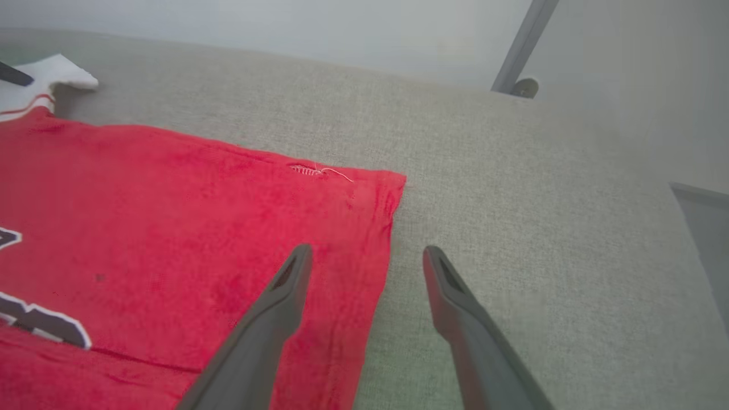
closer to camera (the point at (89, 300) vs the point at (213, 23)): The point at (89, 300)
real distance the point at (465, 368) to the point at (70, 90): 369 mm
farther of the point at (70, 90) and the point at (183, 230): The point at (70, 90)
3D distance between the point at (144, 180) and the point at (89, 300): 83 mm
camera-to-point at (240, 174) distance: 200 mm
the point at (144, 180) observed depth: 193 mm
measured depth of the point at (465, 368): 68 mm
